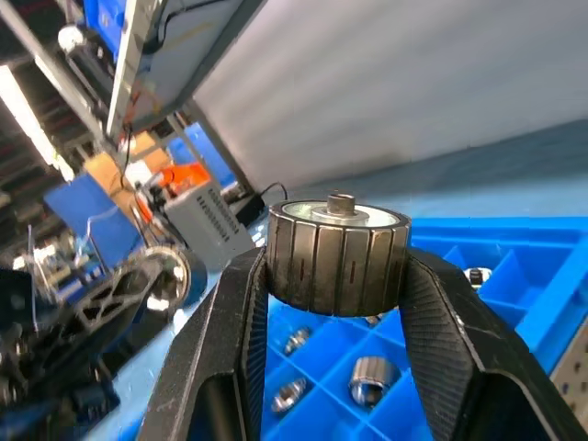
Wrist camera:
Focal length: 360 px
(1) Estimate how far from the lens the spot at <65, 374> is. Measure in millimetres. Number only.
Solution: 148
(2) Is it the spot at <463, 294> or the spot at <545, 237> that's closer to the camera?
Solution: spot at <463, 294>
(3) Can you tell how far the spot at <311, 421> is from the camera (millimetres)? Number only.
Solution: 244
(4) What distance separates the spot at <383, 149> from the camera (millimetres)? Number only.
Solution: 741
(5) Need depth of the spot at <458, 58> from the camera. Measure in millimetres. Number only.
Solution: 521
